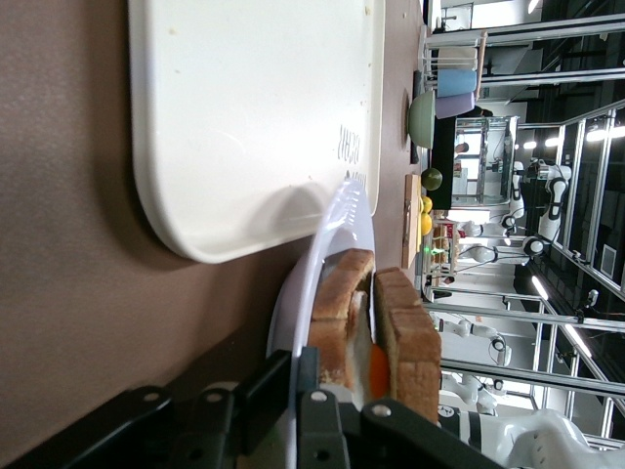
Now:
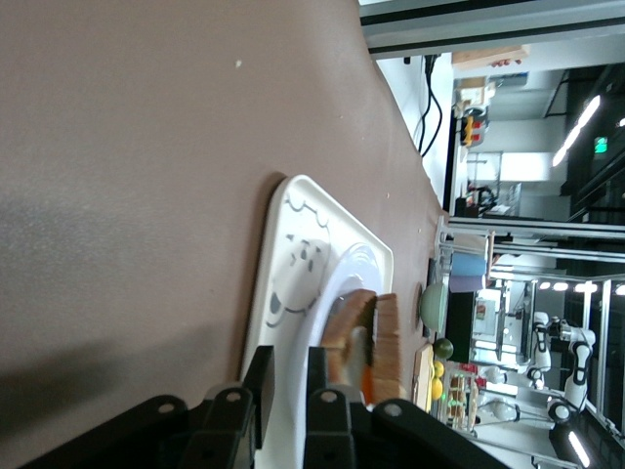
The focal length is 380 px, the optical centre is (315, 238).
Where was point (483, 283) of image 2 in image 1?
[473, 102]
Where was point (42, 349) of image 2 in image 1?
out of view
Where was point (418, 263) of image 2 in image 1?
[405, 60]
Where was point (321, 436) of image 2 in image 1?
on the gripper
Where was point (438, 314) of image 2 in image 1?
[429, 127]
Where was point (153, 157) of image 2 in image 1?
out of view
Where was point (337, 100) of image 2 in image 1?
out of view
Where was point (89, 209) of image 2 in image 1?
out of view
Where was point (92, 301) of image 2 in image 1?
out of view
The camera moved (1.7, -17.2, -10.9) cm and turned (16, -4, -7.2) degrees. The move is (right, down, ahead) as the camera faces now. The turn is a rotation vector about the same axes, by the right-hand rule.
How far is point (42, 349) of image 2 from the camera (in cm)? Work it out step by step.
Same point in image 1: out of view, so can't triangulate
Depth ≈ 13.0 cm
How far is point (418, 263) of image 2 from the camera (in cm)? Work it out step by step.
Same point in image 1: (405, 60)
Lens distortion: small
Without the rotation = (405, 60) rotated by (-16, 4, 7.2) degrees = (439, 188)
Shift in y = 188 − 263 = -75 px
Pixels from centre = 188 − 238 = -50 px
Depth = (focal length × move down − pixels from centre × move ahead) ÷ shift = (380 × (-17.2) − (-50) × (-10.9)) ÷ (-75) = (-6536 − 545) ÷ (-75) = -7081 ÷ (-75) = 94.4 cm
